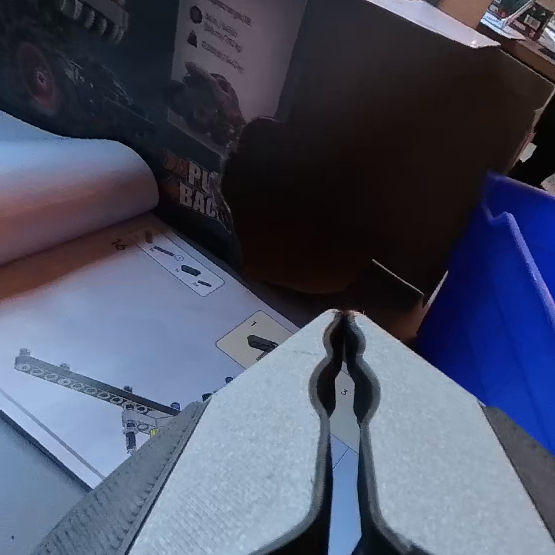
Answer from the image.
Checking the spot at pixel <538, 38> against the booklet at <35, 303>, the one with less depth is the booklet at <35, 303>.
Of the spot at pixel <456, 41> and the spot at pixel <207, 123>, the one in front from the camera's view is the spot at pixel <456, 41>.
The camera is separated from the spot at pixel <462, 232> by 0.26 m.
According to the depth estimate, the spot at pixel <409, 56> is 0.21 m from the camera.
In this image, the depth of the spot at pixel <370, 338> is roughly 0.11 m.
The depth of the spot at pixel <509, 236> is 0.19 m.
